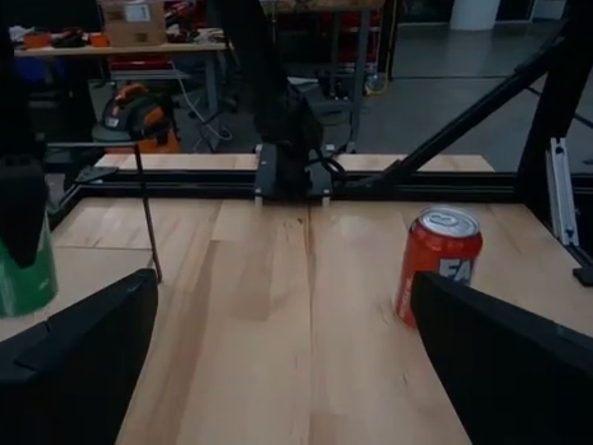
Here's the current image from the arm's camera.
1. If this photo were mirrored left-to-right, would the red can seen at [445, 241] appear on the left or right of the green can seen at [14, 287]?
left
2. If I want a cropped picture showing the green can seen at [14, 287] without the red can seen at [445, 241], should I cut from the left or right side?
right
